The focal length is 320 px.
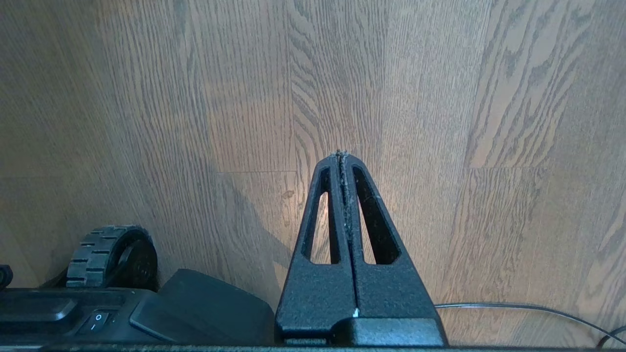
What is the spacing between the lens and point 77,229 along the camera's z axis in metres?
0.54

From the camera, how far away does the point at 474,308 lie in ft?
1.82

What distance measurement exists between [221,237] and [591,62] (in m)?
0.58

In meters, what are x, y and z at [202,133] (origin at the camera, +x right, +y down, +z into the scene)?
(-0.162, -0.068, 0.458)

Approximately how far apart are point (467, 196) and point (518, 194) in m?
0.08

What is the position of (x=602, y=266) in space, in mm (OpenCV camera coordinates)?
(488, 145, 525)

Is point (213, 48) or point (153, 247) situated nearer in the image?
point (213, 48)

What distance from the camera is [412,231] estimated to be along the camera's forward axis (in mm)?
504

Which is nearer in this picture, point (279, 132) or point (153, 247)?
point (279, 132)

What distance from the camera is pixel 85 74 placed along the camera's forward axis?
428mm

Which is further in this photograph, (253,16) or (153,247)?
(153,247)

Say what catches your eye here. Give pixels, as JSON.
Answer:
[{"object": "thin cable", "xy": [527, 307]}]

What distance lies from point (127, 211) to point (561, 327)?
0.80 m

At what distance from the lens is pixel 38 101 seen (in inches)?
17.58

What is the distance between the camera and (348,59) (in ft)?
1.33

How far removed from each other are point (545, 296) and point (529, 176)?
0.25 meters

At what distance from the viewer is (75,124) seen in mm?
459

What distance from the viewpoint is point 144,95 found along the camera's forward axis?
1.437 feet
